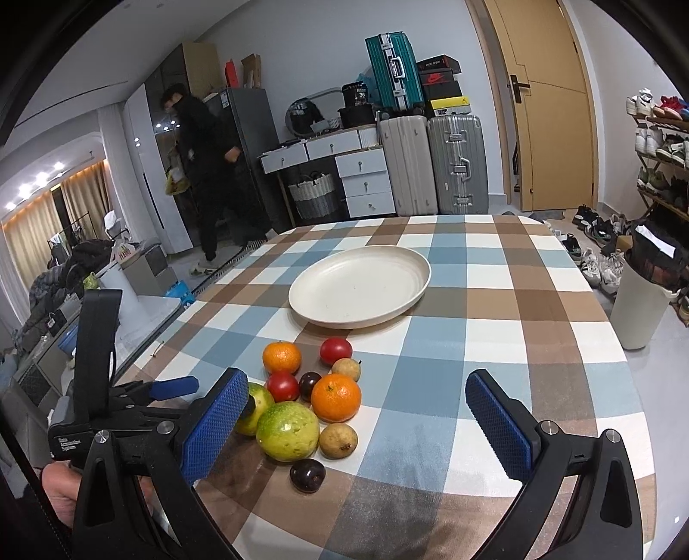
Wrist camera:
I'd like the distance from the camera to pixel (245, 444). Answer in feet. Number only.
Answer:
0.7
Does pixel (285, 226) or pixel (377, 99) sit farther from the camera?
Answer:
pixel (285, 226)
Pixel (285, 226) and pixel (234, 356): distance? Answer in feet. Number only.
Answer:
7.2
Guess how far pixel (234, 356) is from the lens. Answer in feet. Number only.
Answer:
1.0
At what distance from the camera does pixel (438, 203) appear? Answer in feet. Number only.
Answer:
5.5
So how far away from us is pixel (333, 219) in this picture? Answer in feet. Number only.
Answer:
6.6
